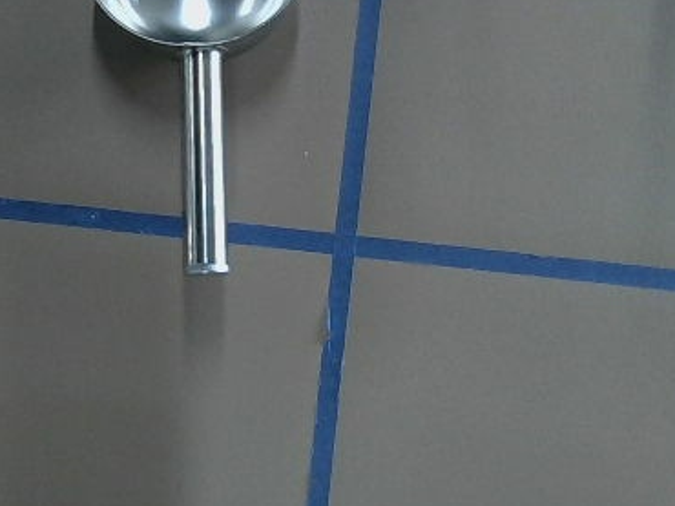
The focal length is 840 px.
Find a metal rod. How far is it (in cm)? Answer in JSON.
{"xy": [205, 245], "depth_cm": 33.9}
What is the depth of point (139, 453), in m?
0.389
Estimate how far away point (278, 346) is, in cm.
39.1
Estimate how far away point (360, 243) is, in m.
0.393
